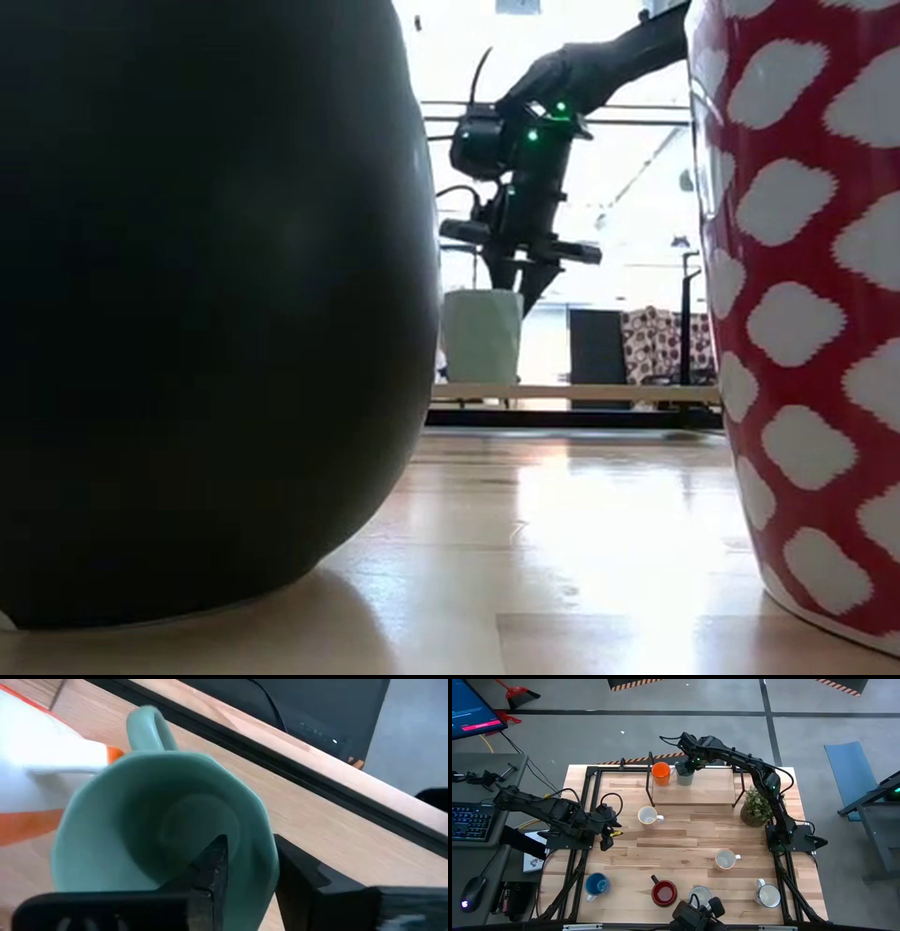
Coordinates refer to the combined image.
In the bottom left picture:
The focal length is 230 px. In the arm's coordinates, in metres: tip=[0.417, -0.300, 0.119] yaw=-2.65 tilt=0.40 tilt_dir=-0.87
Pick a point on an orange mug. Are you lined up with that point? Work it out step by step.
Orange mug: pixel (42, 762)
Where the gripper would land: (250, 832)
Error right in the image ≈ -0.091 m
Error up in the image ≈ 0.036 m
Image right, in the arm's axes = (cos(yaw), sin(yaw)) = (cos(-2.65), sin(-2.65)) = (-0.882, -0.472)
Image up, in the arm's axes = (-sin(yaw), cos(yaw)) = (0.472, -0.882)
Move = error right × image right + error up × image up = -0.091 × (-0.882, -0.472) + 0.036 × (0.472, -0.882) = (0.097, 0.011) m
Goal = tip + move = (0.417, -0.300) + (0.097, 0.011) = (0.514, -0.289) m
Distance to move = √(0.097² + 0.011²) = 0.098 m
Lined up (within 0.02 m)? 0.098 ≥ 0.02, so no
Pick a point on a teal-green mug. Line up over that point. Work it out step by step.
Teal-green mug: pixel (161, 833)
Where the gripper would land: (250, 832)
Error right in the image ≈ -0.059 m
Error up in the image ≈ 0.002 m
Image right, in the arm's axes = (cos(yaw), sin(yaw)) = (cos(-2.65), sin(-2.65)) = (-0.882, -0.472)
Image up, in the arm's axes = (-sin(yaw), cos(yaw)) = (0.472, -0.882)
Move = error right × image right + error up × image up = -0.059 × (-0.882, -0.472) + 0.002 × (0.472, -0.882) = (0.053, 0.026) m
Goal = tip + move = (0.417, -0.300) + (0.053, 0.026) = (0.470, -0.274) m
Distance to move = √(0.053² + 0.026²) = 0.059 m
Lined up already (within 0.02 m)? 0.059 ≥ 0.02, so no
